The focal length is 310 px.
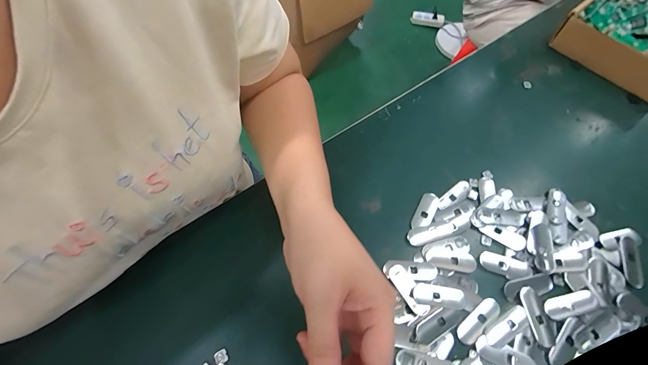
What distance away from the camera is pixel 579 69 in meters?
0.45

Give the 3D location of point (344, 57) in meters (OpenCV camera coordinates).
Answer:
(0.102, -0.634, 1.558)

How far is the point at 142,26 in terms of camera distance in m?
0.17

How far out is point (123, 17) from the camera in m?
0.17

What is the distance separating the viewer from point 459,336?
280 millimetres

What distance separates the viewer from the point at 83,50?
0.16 m

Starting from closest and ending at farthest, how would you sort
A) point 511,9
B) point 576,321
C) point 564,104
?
point 576,321, point 564,104, point 511,9

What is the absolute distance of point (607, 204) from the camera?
0.35m

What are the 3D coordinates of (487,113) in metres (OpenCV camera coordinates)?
(0.223, -0.095, 0.419)

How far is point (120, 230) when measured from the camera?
0.22 metres

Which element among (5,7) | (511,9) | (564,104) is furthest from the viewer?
(511,9)

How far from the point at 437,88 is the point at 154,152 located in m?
0.38

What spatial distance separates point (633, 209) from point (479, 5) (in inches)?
26.64

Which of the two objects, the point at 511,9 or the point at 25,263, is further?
the point at 511,9

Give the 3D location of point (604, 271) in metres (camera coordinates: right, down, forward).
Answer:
(0.278, 0.088, 0.304)

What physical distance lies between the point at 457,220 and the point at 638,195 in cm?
21.9

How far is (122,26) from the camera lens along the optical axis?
6.56 inches

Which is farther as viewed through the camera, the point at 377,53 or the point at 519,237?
the point at 377,53

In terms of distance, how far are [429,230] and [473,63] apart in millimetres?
293

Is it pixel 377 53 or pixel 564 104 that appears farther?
pixel 377 53

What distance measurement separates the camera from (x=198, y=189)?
0.804 feet

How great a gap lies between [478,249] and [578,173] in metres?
0.17

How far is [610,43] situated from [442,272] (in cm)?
40.5
